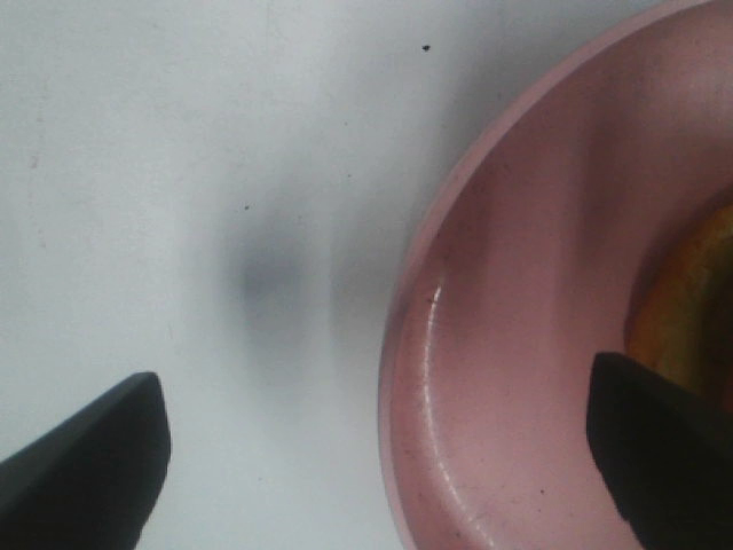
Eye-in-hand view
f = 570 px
What horizontal-and-vertical displacement aligns the gripper with the pink plate seen at (527, 297)? Use a full sentence.
Answer: Aligning the claw with the pink plate seen at (527, 297) in the gripper's frame takes 0.046 m to the right and 0.002 m up.
Distance from the jaw tips to the pink plate seen at (527, 297) along the approach axis? Use a full sentence.
Answer: In the gripper's forward direction, the gap from the tips to the pink plate seen at (527, 297) measures 0.046 m.
